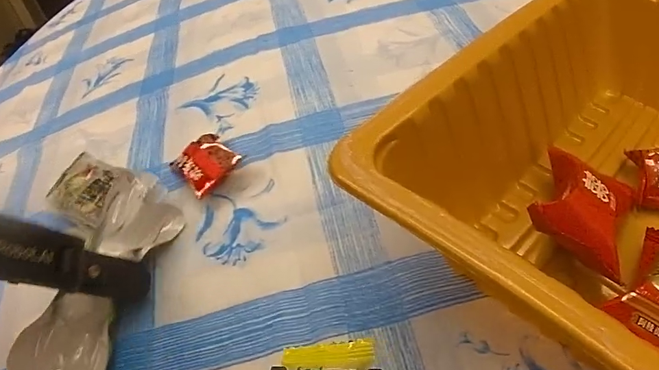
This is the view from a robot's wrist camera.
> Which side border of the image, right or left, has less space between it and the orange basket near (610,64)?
Right.
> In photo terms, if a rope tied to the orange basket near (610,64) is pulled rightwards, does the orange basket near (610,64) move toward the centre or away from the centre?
Away from the centre.
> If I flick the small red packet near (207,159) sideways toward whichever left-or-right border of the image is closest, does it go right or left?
Left.
